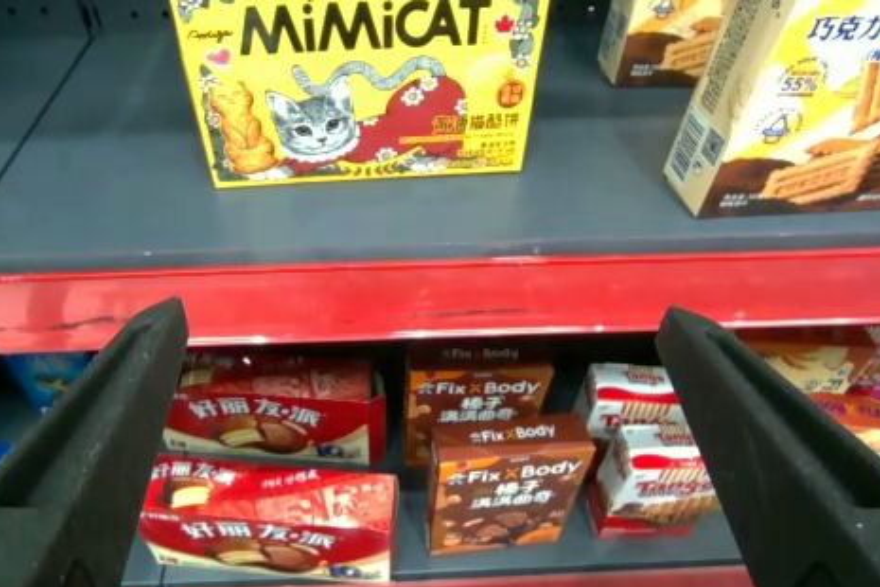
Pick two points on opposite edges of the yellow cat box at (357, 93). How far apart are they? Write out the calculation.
Real span ~ 18.3 cm
Endpoints: (192, 93), (532, 93)
Span in pixels = 532 - 192 = 340 px
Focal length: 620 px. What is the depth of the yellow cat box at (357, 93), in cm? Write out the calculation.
Depth = focal length * real span / span in pixels = 620 * 18.3 / 340 = 33.4 cm
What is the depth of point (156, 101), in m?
0.43
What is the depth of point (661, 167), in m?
0.40
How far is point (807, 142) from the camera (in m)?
0.32
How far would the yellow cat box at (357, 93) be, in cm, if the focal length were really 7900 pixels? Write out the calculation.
Depth = focal length * real span / span in pixels = 7900 * 18.3 / 340 = 425.2 cm
